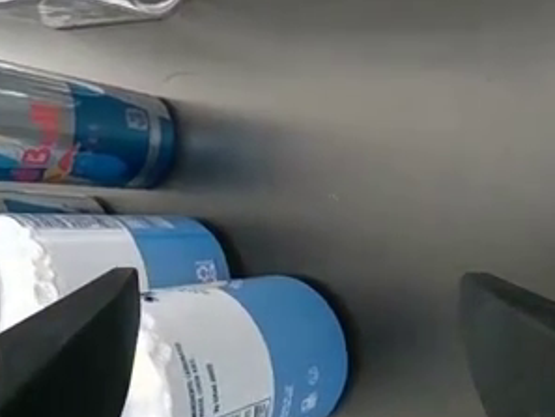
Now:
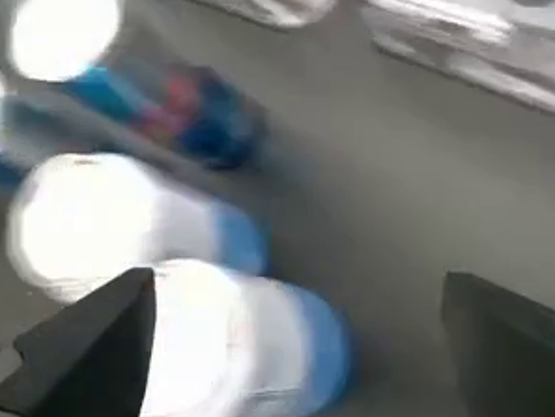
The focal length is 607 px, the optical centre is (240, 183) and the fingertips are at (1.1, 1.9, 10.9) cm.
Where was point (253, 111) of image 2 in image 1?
[159, 109]
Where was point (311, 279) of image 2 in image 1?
[282, 263]
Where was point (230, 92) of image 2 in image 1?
[125, 100]
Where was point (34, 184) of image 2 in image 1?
out of view
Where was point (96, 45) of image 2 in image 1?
out of view
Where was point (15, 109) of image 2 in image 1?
out of view
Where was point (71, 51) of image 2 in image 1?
out of view
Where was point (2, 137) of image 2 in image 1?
out of view
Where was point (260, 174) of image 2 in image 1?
[196, 171]
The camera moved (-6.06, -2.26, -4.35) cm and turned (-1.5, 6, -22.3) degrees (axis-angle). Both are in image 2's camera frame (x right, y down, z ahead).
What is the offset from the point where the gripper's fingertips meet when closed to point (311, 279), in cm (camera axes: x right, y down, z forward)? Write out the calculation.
Match in image 1: (282, 263)
Lens distortion: small
With the camera's turn undone = (282, 263) rotated by (1.5, -6, 22.3) degrees = (190, 245)
Parallax in x = 190 - 311 = -121 px
Pixels from centre = 190 - 240 = -50 px
Depth = (focal length × move right - pixels from centre × move ahead) / parallax = (607 × (-6.06) - (-50) × (-4.35)) / (-121) = (-3678.42 - 217.5) / (-121) = -3895.92 / (-121) = 32.2 cm
Right of the camera = (x - centre x) × depth / focal length = (311 - 240) × 32.2 / 607 = 3.8 cm
Down from the camera = (y - centre y) × depth / focal length = (279 - 183) × 32.2 / 607 = 5.1 cm
Offset = (right, down, depth) - fingertips = (3.8, 5.1, 32.2) - (1.1, 1.9, 10.9) = (2.7, 3.2, 21.3) cm
Is that point where the fingertips would close? no
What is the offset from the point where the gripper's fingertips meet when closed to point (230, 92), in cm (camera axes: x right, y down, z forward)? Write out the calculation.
Match in image 1: (125, 100)
Lens distortion: small
With the camera's turn undone = (125, 100) rotated by (1.5, -6, 22.3) degrees = (103, 31)
Parallax in x = 103 - 230 = -127 px
Pixels from centre = 103 - 240 = -137 px
Depth = (focal length × move right - pixels from centre × move ahead) / parallax = (607 × (-6.06) - (-137) × (-4.35)) / (-127) = (-3678.42 - 595.95) / (-127) = -4274.37 / (-127) = 33.7 cm
Right of the camera = (x - centre x) × depth / focal length = (230 - 240) × 33.7 / 607 = -0.6 cm
Down from the camera = (y - centre y) × depth / focal length = (92 - 183) × 33.7 / 607 = -5.1 cm
Offset = (right, down, depth) - fingertips = (-0.6, -5.1, 33.7) - (1.1, 1.9, 10.9) = (-1.7, -7.0, 22.8) cm
Is that point where the fingertips would close? no
